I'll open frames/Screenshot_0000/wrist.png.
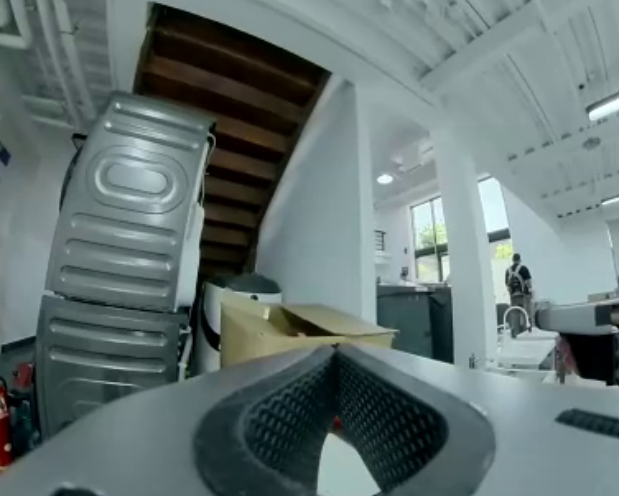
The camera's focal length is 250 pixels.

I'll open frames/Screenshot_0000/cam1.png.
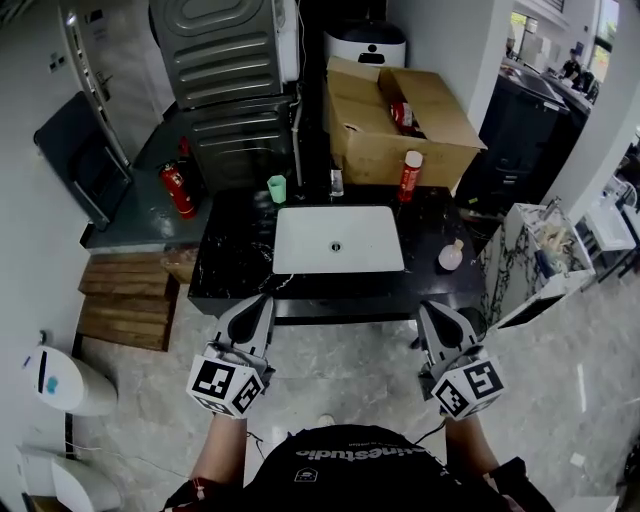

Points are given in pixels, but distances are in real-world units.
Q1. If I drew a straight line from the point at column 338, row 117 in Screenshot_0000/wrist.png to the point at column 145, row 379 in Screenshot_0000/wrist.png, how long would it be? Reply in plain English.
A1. Somewhere around 186.2 cm.

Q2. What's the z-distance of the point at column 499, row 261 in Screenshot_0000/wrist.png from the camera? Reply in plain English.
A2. Estimated at 536.8 cm.

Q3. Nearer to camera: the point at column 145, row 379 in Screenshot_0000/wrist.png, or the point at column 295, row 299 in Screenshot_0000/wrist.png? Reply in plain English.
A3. The point at column 145, row 379 in Screenshot_0000/wrist.png, by the look of it.

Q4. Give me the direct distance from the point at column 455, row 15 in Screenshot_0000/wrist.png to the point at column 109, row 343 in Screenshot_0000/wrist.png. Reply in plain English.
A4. Just about 251.9 cm.

